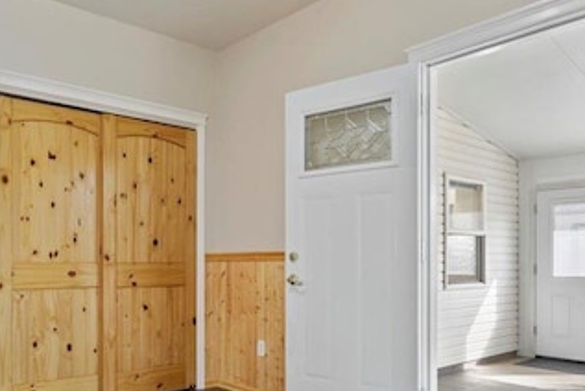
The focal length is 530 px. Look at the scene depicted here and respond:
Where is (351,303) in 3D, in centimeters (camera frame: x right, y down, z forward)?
(33, 64, 322)

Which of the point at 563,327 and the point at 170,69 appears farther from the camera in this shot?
the point at 563,327

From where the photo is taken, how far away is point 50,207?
333 centimetres

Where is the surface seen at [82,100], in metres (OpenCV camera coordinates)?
(-1.43, -0.65, 3.52)

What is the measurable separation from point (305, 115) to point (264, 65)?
0.81m

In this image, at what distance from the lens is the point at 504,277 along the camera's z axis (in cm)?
632

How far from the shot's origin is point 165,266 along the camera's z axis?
396cm

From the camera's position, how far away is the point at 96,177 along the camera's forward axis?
3.60 meters

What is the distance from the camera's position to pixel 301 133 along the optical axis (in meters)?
3.54

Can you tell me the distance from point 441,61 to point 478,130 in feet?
10.1

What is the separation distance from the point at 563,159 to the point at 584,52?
2041 millimetres

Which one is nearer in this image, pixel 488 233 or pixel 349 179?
pixel 349 179

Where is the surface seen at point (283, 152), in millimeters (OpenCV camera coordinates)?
(-92, -296, 3928)

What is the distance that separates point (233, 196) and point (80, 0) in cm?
175

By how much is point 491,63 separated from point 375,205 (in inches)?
91.5

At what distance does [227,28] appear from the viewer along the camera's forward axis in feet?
13.5

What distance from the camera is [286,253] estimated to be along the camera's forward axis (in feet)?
11.5

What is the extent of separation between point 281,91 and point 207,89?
0.75 m

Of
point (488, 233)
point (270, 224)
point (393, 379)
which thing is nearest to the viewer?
point (393, 379)

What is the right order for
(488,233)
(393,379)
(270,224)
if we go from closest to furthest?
(393,379)
(270,224)
(488,233)

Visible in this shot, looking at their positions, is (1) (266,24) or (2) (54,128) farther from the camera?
(1) (266,24)

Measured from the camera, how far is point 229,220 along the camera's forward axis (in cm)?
419

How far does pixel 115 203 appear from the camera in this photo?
367cm
